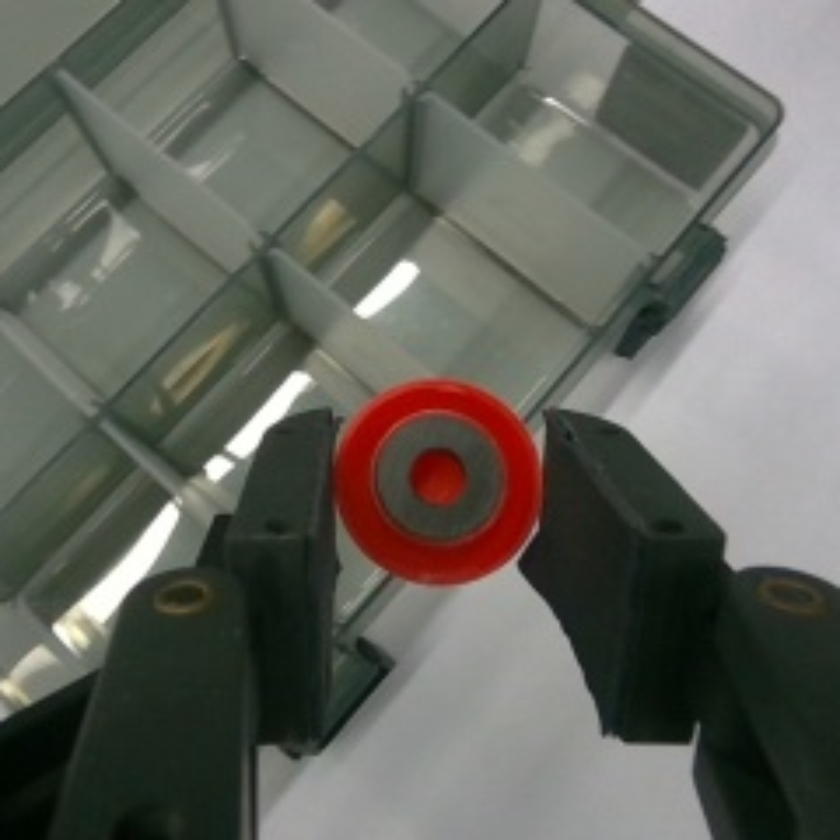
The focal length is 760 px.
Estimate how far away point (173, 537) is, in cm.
18.3
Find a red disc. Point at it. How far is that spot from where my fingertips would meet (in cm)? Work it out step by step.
Where the fingertips would meet: pixel (442, 471), depth ≈ 11.4 cm
Red disc: pixel (442, 561), depth ≈ 9.5 cm
Forward = object depth − fingertip depth = 9.5 − 11.4 = -1.9 cm
Right of the fingertips ≈ -0.2 cm
Down from the fingertips ≈ 1.0 cm
Straight-line distance = √(forward² + right² + down²) = √((-1.9)² + (-0.2)² + 1.0²) = 2.2 cm
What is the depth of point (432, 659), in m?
0.178
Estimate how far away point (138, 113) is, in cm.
20.6
